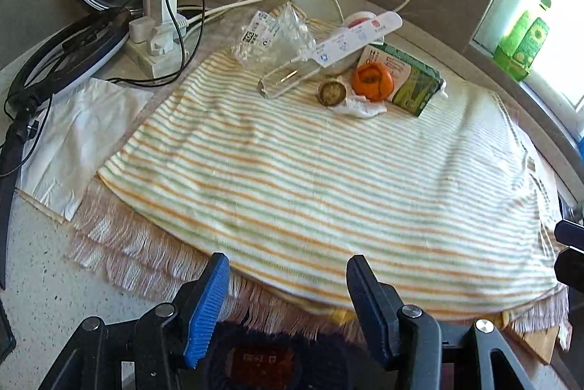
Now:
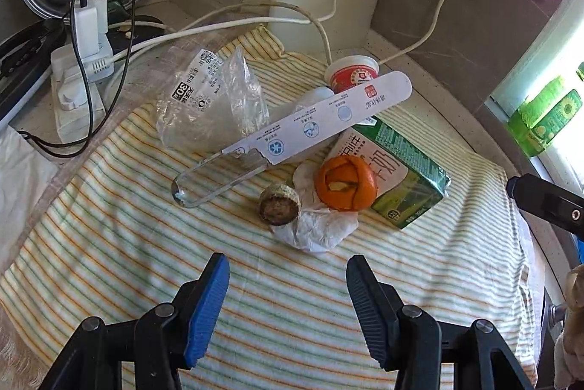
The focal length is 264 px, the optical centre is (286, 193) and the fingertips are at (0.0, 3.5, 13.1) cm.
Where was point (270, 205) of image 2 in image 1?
[327, 89]
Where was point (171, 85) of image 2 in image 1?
[237, 36]
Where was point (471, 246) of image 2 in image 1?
[477, 133]
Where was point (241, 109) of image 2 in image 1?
[297, 40]
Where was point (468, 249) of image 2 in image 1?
[475, 135]
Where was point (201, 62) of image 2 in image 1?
[260, 18]
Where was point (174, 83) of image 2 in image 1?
[241, 33]
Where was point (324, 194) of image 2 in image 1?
[359, 87]
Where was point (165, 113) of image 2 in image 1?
[239, 51]
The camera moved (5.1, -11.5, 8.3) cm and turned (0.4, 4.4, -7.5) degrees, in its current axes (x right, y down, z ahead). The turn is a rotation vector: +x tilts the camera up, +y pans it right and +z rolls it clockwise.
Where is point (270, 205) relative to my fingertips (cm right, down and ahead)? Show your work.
In image 1: (327, 89)
Lens distortion: too large to triangulate
Depth: about 19.4 cm
Right of the camera = (x - centre x) * depth / focal length = (270 - 286) * 19.4 / 264 = -1.2 cm
Down from the camera = (y - centre y) * depth / focal length = (205 - 193) * 19.4 / 264 = 0.9 cm
Offset = (right, down, depth) - fingertips = (-1.2, 0.9, 19.4) - (0.0, 3.5, 13.1) = (-1.2, -2.6, 6.3) cm
Between the fingers? no
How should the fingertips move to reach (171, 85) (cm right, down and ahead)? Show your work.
In image 1: (237, 36)
Lens distortion: too large to triangulate
Depth: about 21.7 cm
Right of the camera: about -10.9 cm
Down from the camera: about -10.2 cm
Offset = (right, down, depth) - fingertips = (-10.9, -10.2, 21.7) - (0.0, 3.5, 13.1) = (-10.9, -13.7, 8.6) cm
Between the fingers? no
